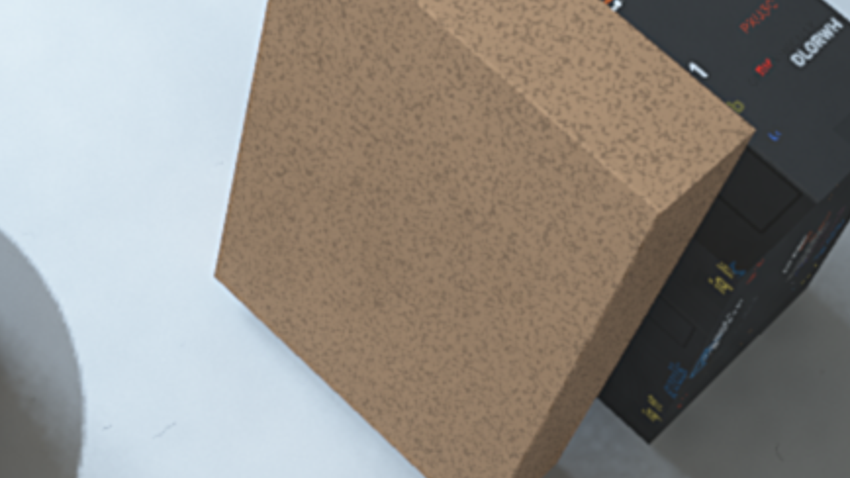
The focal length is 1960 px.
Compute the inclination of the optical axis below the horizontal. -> Approximately 65°.
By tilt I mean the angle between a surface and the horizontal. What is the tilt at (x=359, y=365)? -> Approximately 79°.
